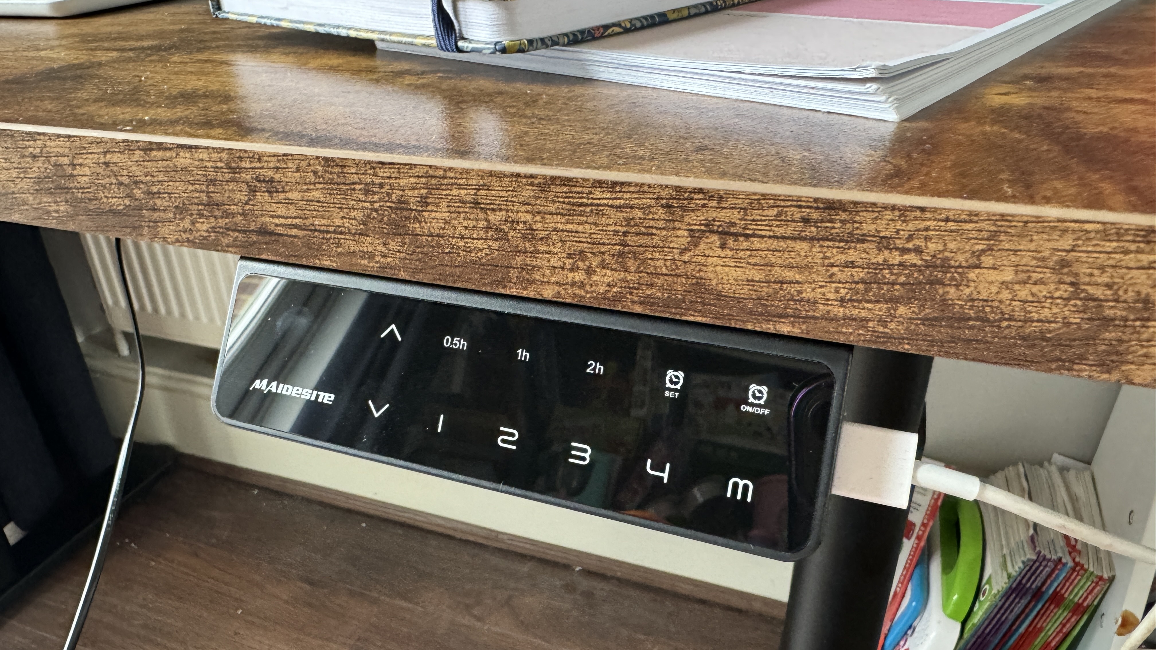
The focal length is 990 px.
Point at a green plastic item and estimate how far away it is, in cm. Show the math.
Location: (960, 554)
Endpoints: (960, 621), (961, 499)
Span in pixels = √((961 − 960)² + (621 − 499)²) = 122 px
Real span ≈ 6.4 cm
Depth = focal length × real span ÷ span in pixels = 990 × 6.4 ÷ 122 = 51.9 cm
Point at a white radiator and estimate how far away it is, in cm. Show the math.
Location: (164, 288)
Endpoints: (88, 262), (228, 309)
Span in pixels = √((228 − 88)² + (309 − 262)²) = 148 px
Real span ≈ 11.5 cm
Depth = focal length × real span ÷ span in pixels = 990 × 11.5 ÷ 148 = 76.9 cm
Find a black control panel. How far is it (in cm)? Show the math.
Location: (546, 399)
Endpoints: (227, 339), (833, 455)
Span in pixels = √((833 − 227)² + (455 − 339)²) = 617 px
Real span ≈ 18.9 cm
Depth = focal length × real span ÷ span in pixels = 990 × 18.9 ÷ 617 = 30.3 cm
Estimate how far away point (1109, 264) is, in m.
0.242
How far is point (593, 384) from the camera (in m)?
0.301
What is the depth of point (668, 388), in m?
0.296
